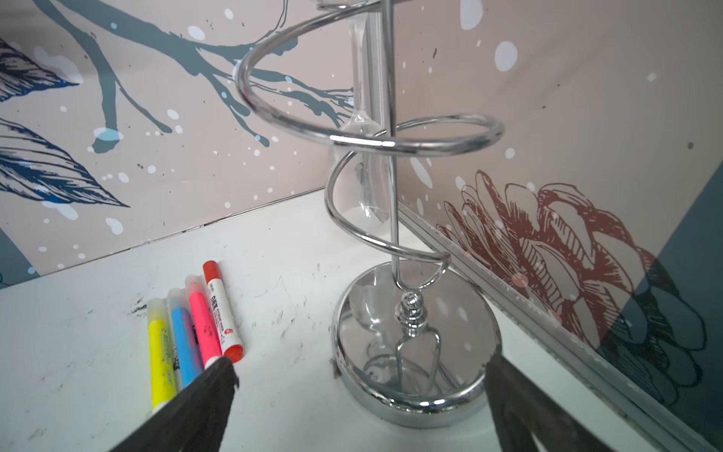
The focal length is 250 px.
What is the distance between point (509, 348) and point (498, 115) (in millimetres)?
206

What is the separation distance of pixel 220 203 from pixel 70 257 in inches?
8.75

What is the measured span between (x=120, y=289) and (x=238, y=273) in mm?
148

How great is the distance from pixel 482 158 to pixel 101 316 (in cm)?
46.5

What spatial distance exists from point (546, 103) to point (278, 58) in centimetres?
37.7

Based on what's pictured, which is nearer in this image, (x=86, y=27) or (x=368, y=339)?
(x=368, y=339)

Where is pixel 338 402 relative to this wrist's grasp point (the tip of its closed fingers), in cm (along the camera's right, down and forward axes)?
(-1.6, 8.0, 10.1)

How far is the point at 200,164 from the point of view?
422 millimetres

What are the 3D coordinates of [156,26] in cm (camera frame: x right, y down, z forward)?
(-27.1, -24.3, 33.6)

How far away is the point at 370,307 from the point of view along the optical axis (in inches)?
9.60

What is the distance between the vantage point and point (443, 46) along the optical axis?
292mm

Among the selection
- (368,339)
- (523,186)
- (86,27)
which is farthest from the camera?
(86,27)

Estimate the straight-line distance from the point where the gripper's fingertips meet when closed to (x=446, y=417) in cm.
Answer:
12.6

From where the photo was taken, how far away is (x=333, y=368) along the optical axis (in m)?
0.216

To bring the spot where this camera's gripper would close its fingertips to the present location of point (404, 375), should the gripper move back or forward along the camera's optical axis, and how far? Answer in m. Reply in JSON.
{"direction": "forward", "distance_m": 0.099}

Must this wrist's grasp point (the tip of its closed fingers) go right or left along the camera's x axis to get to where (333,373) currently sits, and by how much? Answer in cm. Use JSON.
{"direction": "left", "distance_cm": 2.2}

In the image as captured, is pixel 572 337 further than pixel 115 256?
No

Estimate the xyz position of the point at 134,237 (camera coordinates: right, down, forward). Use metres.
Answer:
(-0.374, 0.023, 0.420)

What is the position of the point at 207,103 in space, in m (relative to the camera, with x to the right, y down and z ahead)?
(-0.237, -0.173, 0.393)

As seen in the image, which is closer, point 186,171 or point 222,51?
point 222,51

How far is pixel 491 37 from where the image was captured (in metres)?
0.238

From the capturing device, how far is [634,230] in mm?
190

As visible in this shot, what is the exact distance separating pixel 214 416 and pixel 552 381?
230 millimetres

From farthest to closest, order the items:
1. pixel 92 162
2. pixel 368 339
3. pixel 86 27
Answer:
pixel 92 162 > pixel 86 27 > pixel 368 339

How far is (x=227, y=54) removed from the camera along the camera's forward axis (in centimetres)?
37.8

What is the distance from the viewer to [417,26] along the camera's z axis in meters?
0.320

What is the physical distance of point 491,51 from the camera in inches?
9.54
